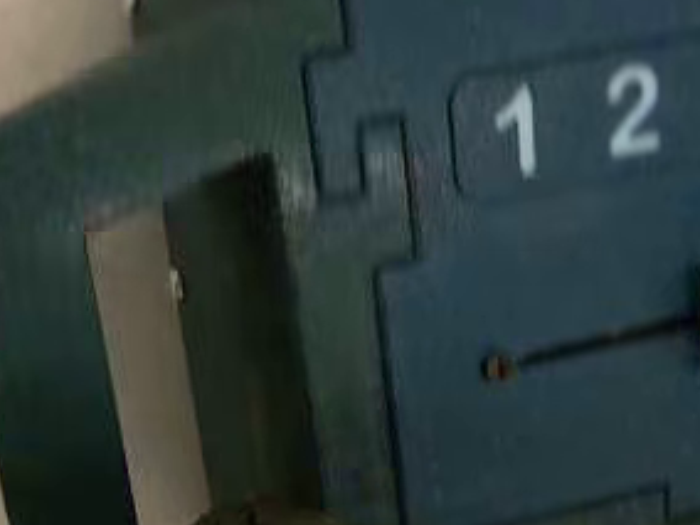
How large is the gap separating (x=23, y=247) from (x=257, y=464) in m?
0.054

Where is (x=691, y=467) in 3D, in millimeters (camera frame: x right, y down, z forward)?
(44, 27, 147)

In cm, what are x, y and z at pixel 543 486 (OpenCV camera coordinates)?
(2.4, 2.9, 13.9)

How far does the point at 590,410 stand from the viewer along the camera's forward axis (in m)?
0.139

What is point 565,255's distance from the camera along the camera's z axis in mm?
135

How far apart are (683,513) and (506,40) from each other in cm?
6.7

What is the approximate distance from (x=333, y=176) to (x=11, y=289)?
3.8cm

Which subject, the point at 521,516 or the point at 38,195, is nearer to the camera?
the point at 38,195

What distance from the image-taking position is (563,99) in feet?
0.430

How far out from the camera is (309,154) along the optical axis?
121 mm

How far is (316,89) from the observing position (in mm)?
120

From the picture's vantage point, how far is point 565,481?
14.0 cm

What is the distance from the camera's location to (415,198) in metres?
0.126

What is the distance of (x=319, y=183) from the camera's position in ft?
0.400

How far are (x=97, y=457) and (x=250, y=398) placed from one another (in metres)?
0.031

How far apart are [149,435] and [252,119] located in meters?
0.104

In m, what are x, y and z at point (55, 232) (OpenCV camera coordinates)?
(-0.032, -0.003, 0.115)

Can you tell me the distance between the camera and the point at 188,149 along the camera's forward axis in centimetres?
11.7
